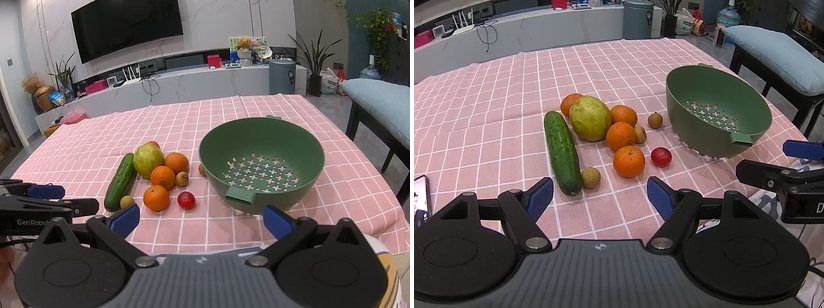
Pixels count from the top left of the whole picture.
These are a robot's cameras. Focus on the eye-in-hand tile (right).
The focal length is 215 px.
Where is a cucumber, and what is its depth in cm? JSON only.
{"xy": [562, 151], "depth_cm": 28.2}
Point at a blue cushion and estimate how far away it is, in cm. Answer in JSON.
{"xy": [776, 53], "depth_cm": 48.7}
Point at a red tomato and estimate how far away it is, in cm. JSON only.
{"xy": [661, 156], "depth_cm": 28.6}
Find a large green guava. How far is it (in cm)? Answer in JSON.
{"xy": [590, 118], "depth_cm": 30.7}
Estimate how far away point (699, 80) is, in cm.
39.0
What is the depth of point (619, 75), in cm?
51.4
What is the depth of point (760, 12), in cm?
185.9
